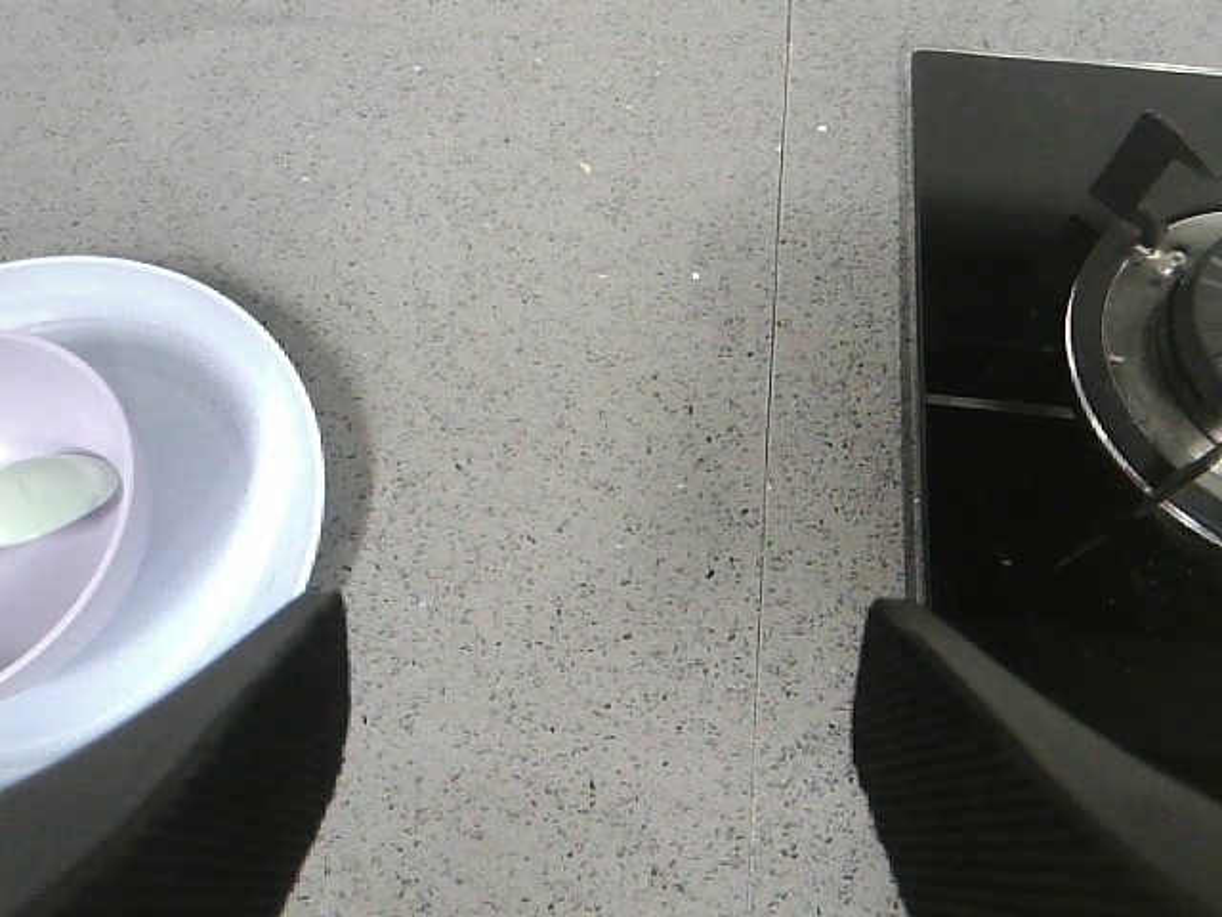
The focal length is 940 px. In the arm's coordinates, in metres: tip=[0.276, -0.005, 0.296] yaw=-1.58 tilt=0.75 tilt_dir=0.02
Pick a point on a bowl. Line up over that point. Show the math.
Bowl: pixel (65, 581)
Where the gripper would land: (610, 759)
Offset right in the image ≈ -0.199 m
Offset up in the image ≈ 0.058 m
Image right, in the arm's axes = (cos(yaw), sin(yaw)) = (cos(-1.58), sin(-1.58)) = (-0.009, -1.000)
Image up, in the arm's axes = (-sin(yaw), cos(yaw)) = (1.000, -0.009)
Move = offset right · image right + offset up · image up = -0.199 · (-0.009, -1.000) + 0.058 · (1.000, -0.009) = (0.060, 0.198) m
Target = tip + move = (0.276, -0.005) + (0.060, 0.198) = (0.336, 0.193) m
Length of the move = √(0.060² + 0.198²) = 0.207 m
Lined up before the move (within 0.02 m)? 0.207 ≥ 0.02, so no
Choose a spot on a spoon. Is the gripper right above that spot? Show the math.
Spoon: pixel (52, 491)
Where the gripper would land: (610, 759)
Offset right in the image ≈ -0.200 m
Offset up in the image ≈ 0.086 m
Image right, in the arm's axes = (cos(yaw), sin(yaw)) = (cos(-1.58), sin(-1.58)) = (-0.009, -1.000)
Image up, in the arm's axes = (-sin(yaw), cos(yaw)) = (1.000, -0.009)
Move = offset right · image right + offset up · image up = -0.200 · (-0.009, -1.000) + 0.086 · (1.000, -0.009) = (0.088, 0.199) m
Target = tip + move = (0.276, -0.005) + (0.088, 0.199) = (0.364, 0.194) m
Length of the move = √(0.088² + 0.199²) = 0.218 m
Lined up (within 0.02 m)? 0.218 ≥ 0.02, so no
